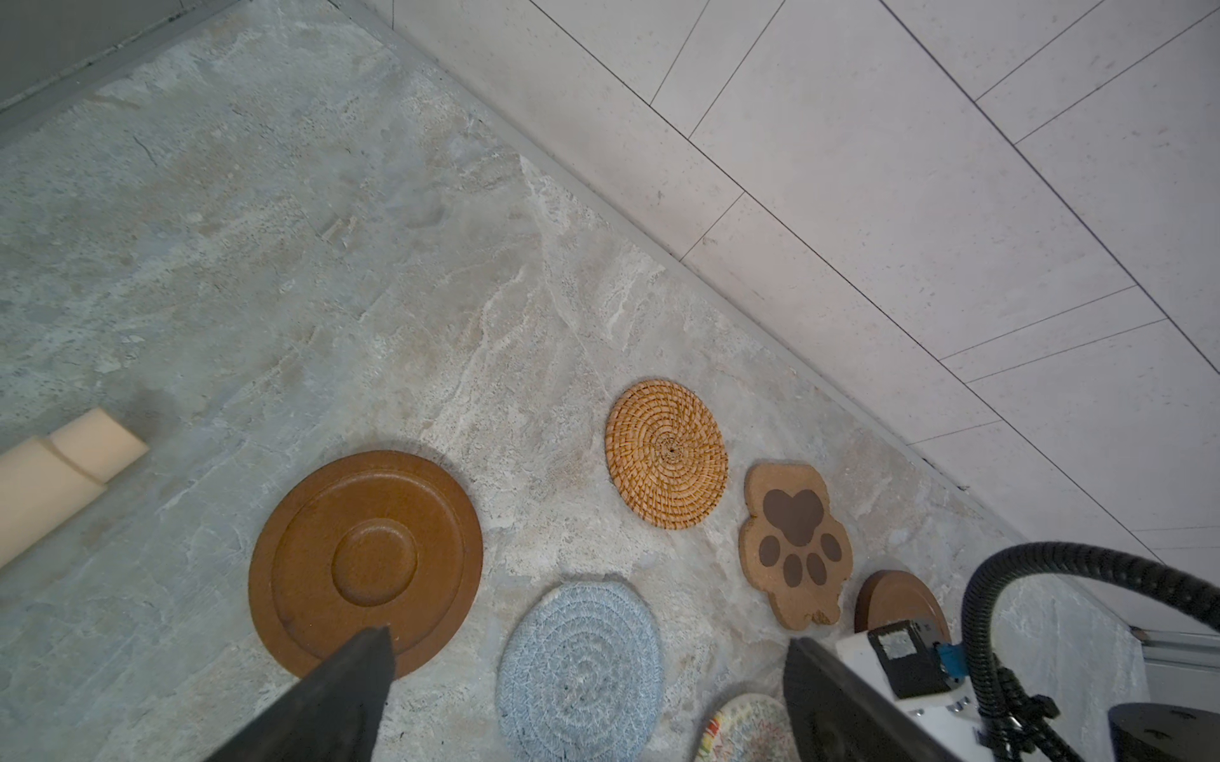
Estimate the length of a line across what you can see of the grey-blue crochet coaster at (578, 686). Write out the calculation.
Actual size ≈ 10.3 cm
Opposite edges: (499, 672), (662, 672)
Size in the image = 662 − 499 = 163 px
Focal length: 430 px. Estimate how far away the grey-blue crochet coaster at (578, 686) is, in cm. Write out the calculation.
Distance from the camera = focal length × actual size ÷ size in the image = 430 × 10.3 ÷ 163 = 27.2 cm
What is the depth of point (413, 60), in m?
0.337
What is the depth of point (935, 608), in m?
0.386
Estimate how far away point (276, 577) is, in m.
0.208
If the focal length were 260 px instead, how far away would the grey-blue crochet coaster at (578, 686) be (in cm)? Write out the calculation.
Distance from the camera = focal length × actual size ÷ size in the image = 260 × 10.3 ÷ 163 = 16.4 cm
